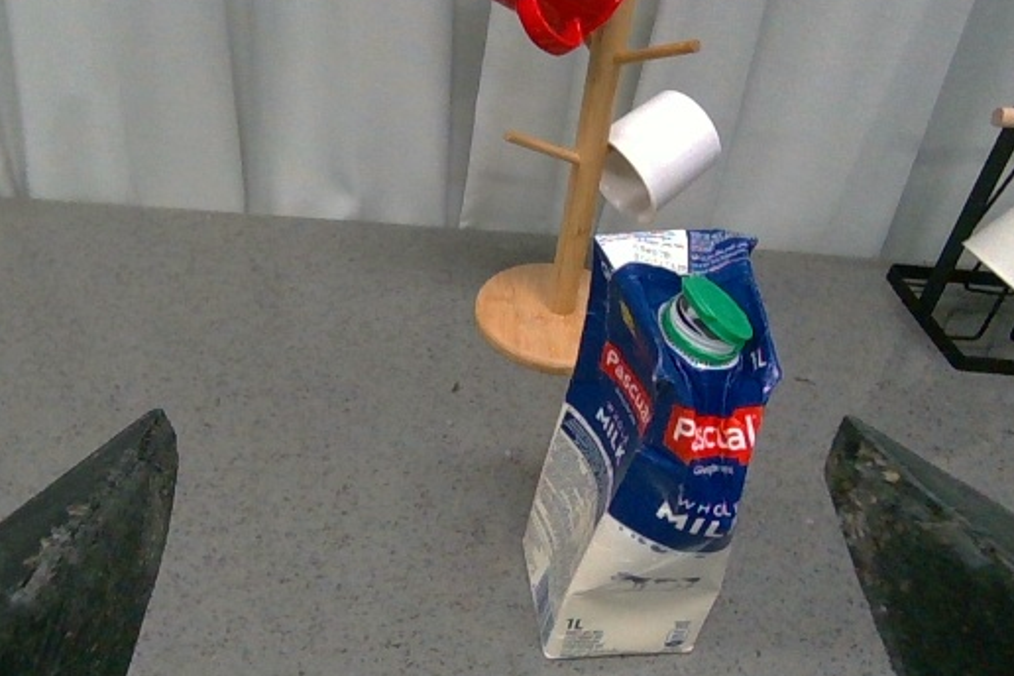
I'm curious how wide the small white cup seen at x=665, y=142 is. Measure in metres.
Roughly 0.060 metres.
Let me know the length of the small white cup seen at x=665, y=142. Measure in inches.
I'd guess 3.4 inches.
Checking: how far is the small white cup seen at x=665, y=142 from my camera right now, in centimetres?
51.2 centimetres from the camera.
